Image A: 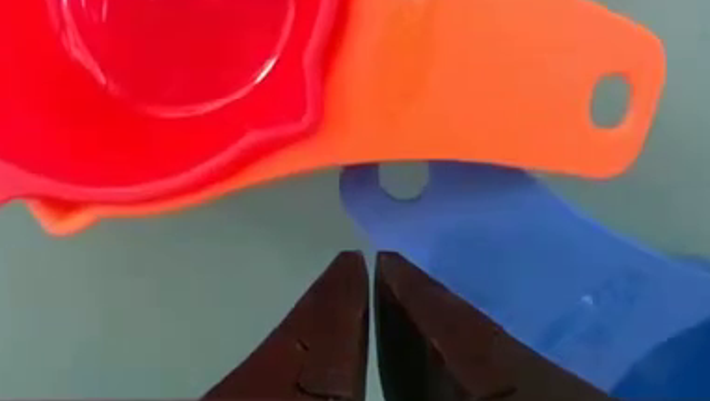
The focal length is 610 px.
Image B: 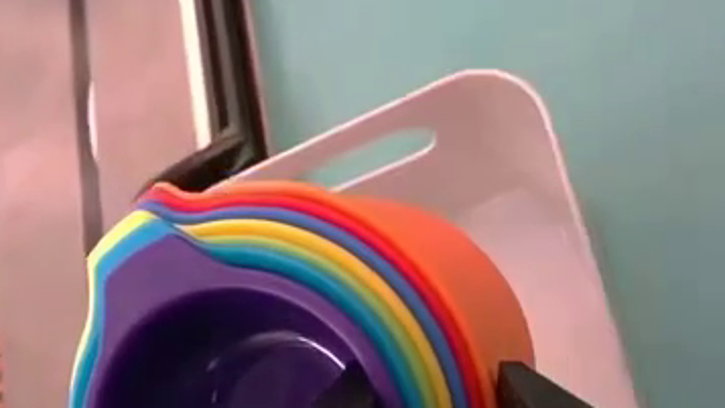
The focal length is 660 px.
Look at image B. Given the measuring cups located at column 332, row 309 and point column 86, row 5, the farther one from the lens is point column 86, row 5.
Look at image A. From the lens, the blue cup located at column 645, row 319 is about 11.6cm away.
